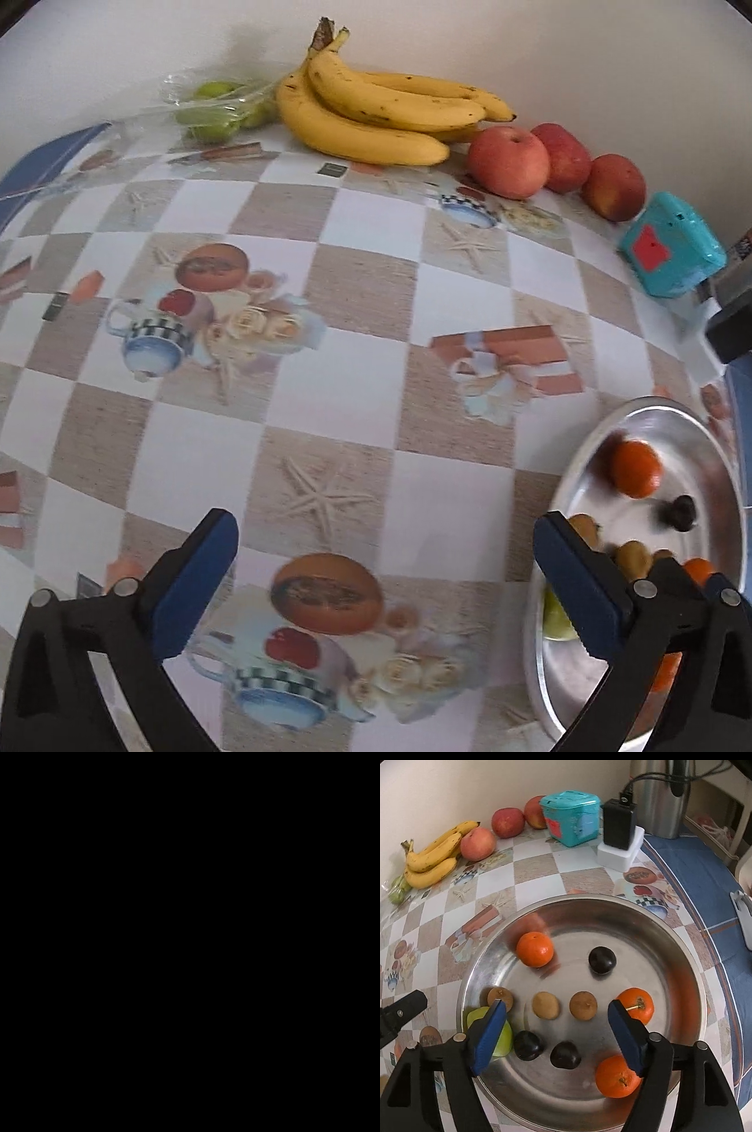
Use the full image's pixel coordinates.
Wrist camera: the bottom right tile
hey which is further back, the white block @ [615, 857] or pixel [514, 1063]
the white block @ [615, 857]
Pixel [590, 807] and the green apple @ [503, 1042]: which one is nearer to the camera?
the green apple @ [503, 1042]
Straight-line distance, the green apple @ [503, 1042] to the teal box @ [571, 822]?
29.3 cm
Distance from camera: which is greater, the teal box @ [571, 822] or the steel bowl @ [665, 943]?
the teal box
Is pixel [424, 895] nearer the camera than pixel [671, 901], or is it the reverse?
pixel [671, 901]
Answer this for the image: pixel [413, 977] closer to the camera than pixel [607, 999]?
nope
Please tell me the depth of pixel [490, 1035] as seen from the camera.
7.8 cm
